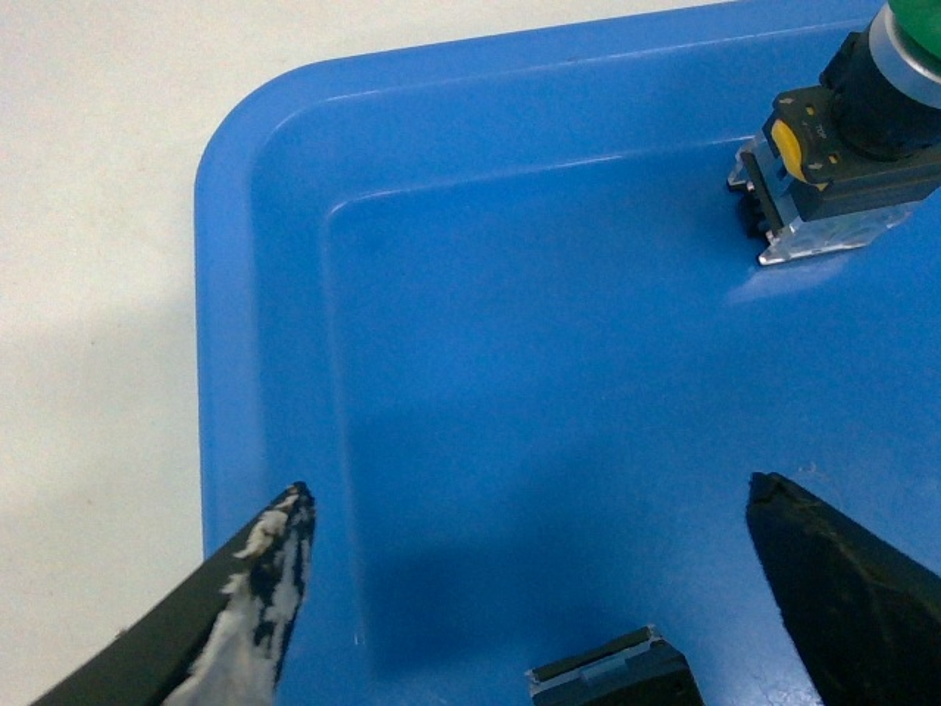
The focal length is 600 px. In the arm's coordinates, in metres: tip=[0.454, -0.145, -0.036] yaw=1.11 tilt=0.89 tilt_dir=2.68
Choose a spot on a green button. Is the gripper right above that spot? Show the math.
Green button: pixel (859, 111)
Spot straight below the gripper: (525, 530)
Offset right in the image: about 0.072 m
Offset up in the image: about 0.078 m
Image right, in the arm's axes = (cos(yaw), sin(yaw)) = (cos(1.11), sin(1.11)) = (0.445, 0.896)
Image up, in the arm's axes = (-sin(yaw), cos(yaw)) = (-0.896, 0.445)
Move = offset right * image right + offset up * image up = 0.072 * (0.445, 0.896) + 0.078 * (-0.896, 0.445) = (-0.038, 0.099) m
New position = tip + move = (0.454, -0.145) + (-0.038, 0.099) = (0.416, -0.046) m
Length of the move = sqrt((-0.038)^2 + 0.099^2) = 0.106 m
Lined up (within 0.02 m)? 0.106 >= 0.02, so no
